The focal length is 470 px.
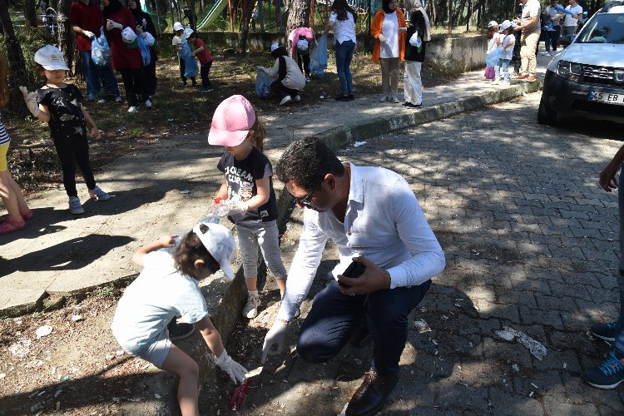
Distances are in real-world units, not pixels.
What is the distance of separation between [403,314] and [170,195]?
2852mm

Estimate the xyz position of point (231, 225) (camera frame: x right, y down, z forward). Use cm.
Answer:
(-66, 15, 388)

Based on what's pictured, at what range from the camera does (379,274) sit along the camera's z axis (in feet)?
7.11

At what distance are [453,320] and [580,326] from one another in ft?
2.58

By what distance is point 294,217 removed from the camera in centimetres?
457

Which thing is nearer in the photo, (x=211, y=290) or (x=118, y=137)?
(x=211, y=290)

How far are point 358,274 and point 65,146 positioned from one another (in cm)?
309

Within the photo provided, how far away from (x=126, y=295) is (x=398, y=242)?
4.51 ft

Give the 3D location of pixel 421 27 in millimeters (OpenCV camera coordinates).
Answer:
(1756, -2905, 7605)

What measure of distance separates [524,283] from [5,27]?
7326 millimetres

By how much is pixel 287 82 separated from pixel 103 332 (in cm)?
609

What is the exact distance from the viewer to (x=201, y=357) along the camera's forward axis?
2.56 m

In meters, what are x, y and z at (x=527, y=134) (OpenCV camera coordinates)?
(3.25, -1.11, 7.16)

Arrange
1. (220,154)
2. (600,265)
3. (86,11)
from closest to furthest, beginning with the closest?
(600,265), (220,154), (86,11)

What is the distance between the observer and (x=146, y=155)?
18.7 ft

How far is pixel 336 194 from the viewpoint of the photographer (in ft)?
7.38

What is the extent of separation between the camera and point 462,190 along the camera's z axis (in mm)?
5066

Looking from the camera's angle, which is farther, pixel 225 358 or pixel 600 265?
pixel 600 265

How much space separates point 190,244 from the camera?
7.23 ft

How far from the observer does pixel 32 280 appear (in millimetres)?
3119

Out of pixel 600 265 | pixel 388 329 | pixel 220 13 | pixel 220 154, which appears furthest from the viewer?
pixel 220 13

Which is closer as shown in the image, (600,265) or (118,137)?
(600,265)

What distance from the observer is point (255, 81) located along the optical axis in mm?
8859
